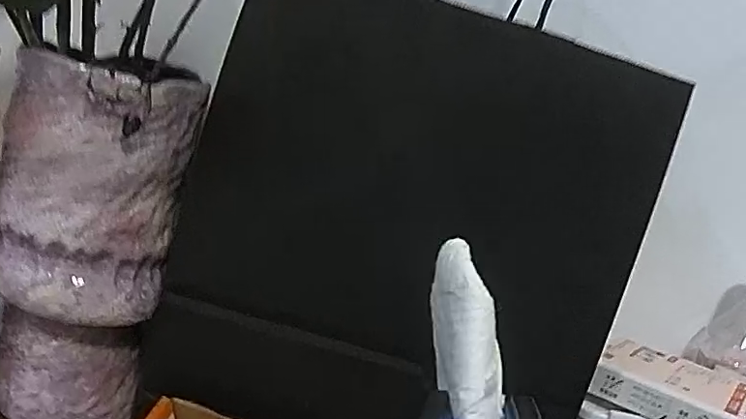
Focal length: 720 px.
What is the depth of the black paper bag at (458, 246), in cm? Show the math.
Real span ≈ 25.2 cm
Endpoints: (192, 160), (620, 299)
Apparent span = √((620 − 192)² + (299 − 160)²) = 450 px
Depth = focal length × real span / apparent span = 720 × 25.2 / 450 = 40.3 cm
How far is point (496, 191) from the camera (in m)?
0.39
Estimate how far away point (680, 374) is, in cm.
46.2
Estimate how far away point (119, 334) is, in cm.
40.4
